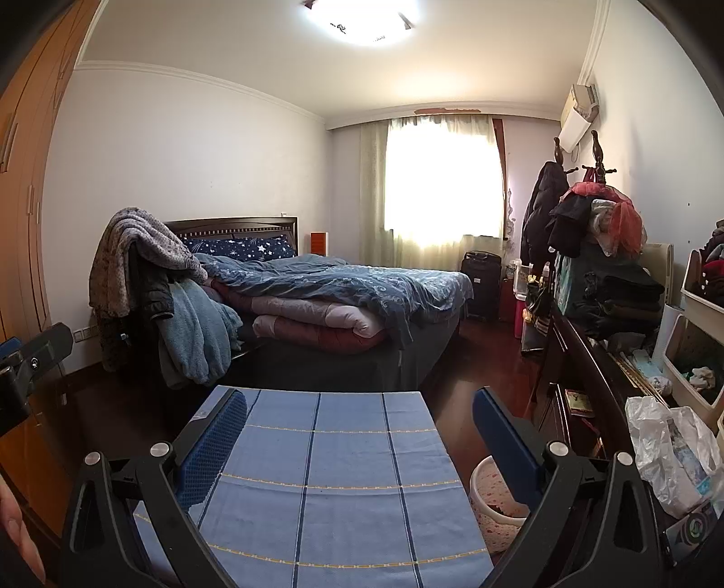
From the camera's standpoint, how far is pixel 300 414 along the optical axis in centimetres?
61.5

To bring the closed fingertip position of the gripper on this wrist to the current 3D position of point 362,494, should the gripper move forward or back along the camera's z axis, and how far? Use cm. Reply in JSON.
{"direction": "forward", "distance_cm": 26.7}

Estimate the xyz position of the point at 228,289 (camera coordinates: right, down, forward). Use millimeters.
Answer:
(-626, -108, 1244)

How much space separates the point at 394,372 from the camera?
3.242 feet

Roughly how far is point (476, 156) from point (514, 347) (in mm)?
2196

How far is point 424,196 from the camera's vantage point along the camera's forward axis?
309.9 centimetres

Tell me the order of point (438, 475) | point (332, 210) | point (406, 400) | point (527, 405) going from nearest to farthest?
point (438, 475) < point (406, 400) < point (527, 405) < point (332, 210)

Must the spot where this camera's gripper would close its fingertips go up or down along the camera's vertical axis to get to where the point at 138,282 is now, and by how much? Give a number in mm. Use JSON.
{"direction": "up", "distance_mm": 128}

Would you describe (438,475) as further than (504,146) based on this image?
No

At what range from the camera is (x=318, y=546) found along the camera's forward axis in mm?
292

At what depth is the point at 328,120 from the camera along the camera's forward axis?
3.355m

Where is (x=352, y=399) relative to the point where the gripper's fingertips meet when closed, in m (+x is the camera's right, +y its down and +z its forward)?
(-0.015, 0.189, 0.556)

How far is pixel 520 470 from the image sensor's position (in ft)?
0.227

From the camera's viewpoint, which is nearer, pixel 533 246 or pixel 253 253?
pixel 533 246

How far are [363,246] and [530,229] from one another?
2438 millimetres

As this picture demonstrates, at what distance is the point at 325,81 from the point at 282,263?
208.3 cm

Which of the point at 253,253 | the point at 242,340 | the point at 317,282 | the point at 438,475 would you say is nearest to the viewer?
the point at 438,475

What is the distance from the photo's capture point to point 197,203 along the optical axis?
212.3 cm

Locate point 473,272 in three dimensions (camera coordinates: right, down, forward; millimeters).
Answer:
(1225, -412, 2745)

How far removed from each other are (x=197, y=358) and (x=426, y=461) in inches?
29.99

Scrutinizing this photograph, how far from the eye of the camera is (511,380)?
167.6cm

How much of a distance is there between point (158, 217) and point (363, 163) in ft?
8.664

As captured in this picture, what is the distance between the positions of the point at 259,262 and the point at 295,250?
967 mm

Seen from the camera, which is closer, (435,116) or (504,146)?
(504,146)

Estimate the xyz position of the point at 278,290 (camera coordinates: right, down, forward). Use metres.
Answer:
(-0.314, -0.084, 1.066)

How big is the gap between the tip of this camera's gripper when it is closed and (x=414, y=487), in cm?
40.2

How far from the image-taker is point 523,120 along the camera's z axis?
7.458ft
